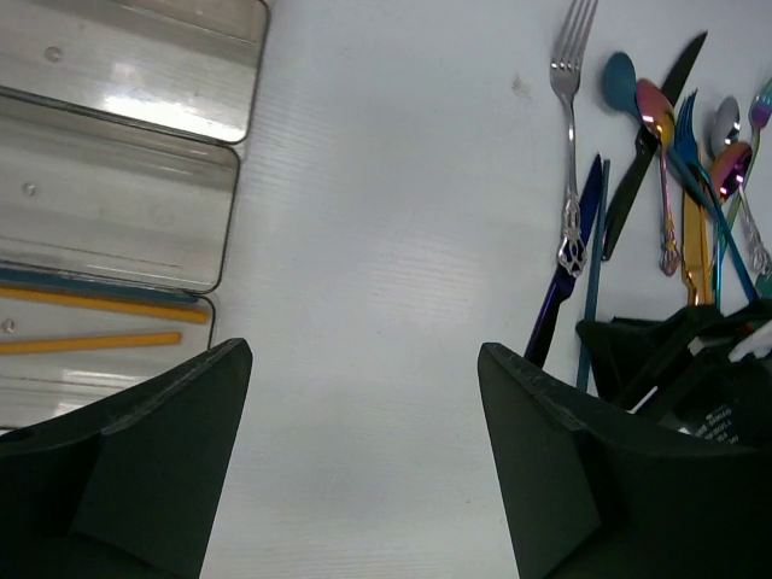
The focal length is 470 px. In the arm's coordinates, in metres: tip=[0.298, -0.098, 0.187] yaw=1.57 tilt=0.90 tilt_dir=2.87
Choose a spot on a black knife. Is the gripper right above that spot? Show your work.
Black knife: pixel (647, 144)
Spot straight below the gripper: (291, 314)
Offset right in the picture: about 0.281 m
Offset up in the picture: about 0.135 m
Picture right, in the arm's axes = (cos(yaw), sin(yaw)) = (cos(1.57), sin(1.57)) = (0.001, 1.000)
Picture up, in the arm's axes = (-sin(yaw), cos(yaw)) = (-1.000, 0.001)
Move = offset right * picture right + offset up * picture up = 0.281 * (0.001, 1.000) + 0.135 * (-1.000, 0.001) = (-0.135, 0.281) m
Target = tip + move = (0.298, -0.098) + (-0.135, 0.281) = (0.163, 0.183) m
Length of the move = sqrt((-0.135)^2 + 0.281^2) = 0.312 m
Lined up (within 0.02 m)? 0.312 >= 0.02, so no
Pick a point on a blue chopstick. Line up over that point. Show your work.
Blue chopstick: pixel (591, 306)
Spot straight below the gripper: (291, 314)
Offset right in the picture: about 0.236 m
Offset up in the picture: about 0.003 m
Picture right, in the arm's axes = (cos(yaw), sin(yaw)) = (cos(1.57), sin(1.57)) = (0.001, 1.000)
Picture up, in the arm's axes = (-sin(yaw), cos(yaw)) = (-1.000, 0.001)
Move = offset right * picture right + offset up * picture up = 0.236 * (0.001, 1.000) + 0.003 * (-1.000, 0.001) = (-0.003, 0.236) m
Target = tip + move = (0.298, -0.098) + (-0.003, 0.236) = (0.295, 0.138) m
Length of the move = sqrt((-0.003)^2 + 0.236^2) = 0.236 m
Lined up before the move (within 0.02 m)? 0.236 >= 0.02, so no
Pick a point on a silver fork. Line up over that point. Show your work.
Silver fork: pixel (574, 33)
Spot straight below the gripper: (291, 314)
Offset right in the picture: about 0.211 m
Offset up in the picture: about 0.213 m
Picture right, in the arm's axes = (cos(yaw), sin(yaw)) = (cos(1.57), sin(1.57)) = (0.001, 1.000)
Picture up, in the arm's axes = (-sin(yaw), cos(yaw)) = (-1.000, 0.001)
Move = offset right * picture right + offset up * picture up = 0.211 * (0.001, 1.000) + 0.213 * (-1.000, 0.001) = (-0.213, 0.211) m
Target = tip + move = (0.298, -0.098) + (-0.213, 0.211) = (0.085, 0.113) m
Length of the move = sqrt((-0.213)^2 + 0.211^2) = 0.300 m
Lined up before the move (within 0.02 m)? 0.300 >= 0.02, so no
